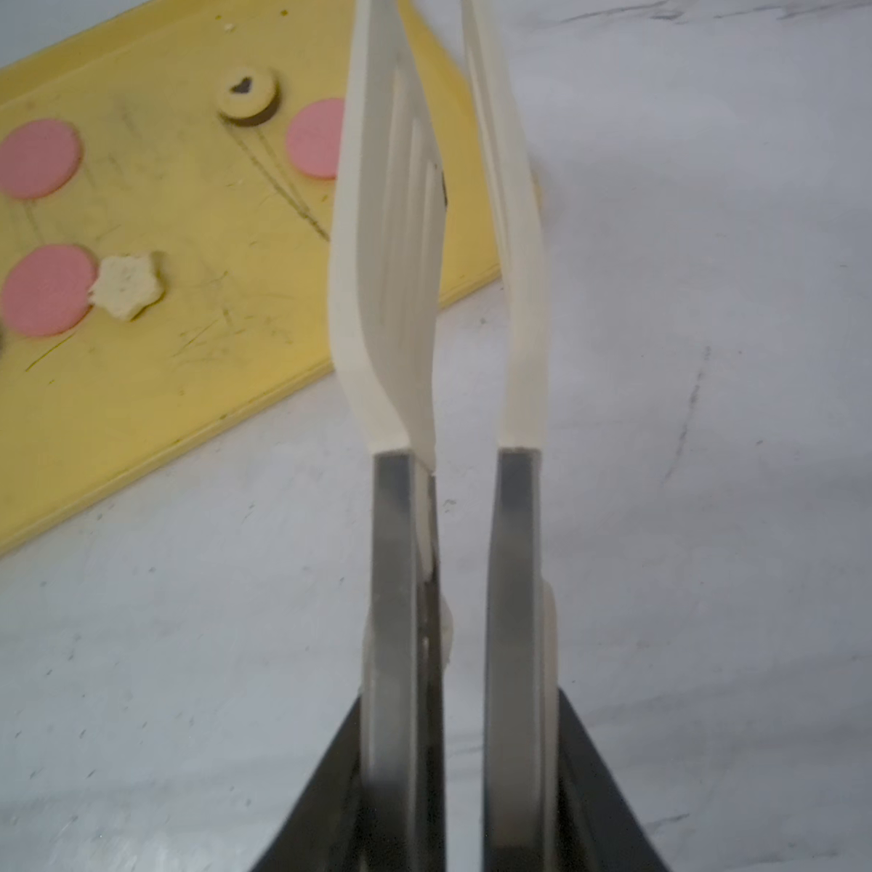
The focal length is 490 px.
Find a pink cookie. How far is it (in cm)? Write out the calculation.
Location: (46, 304)
Edges: (37, 337), (56, 245)
Apparent size = √((56 - 37)² + (337 - 245)²) = 94 px
Physical size ≈ 4.2 cm
Distance = focal length · physical size / apparent size = 490 · 4.2 / 94 = 21.9 cm
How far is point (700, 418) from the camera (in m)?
0.192
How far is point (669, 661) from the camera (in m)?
0.166
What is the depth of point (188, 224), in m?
0.225
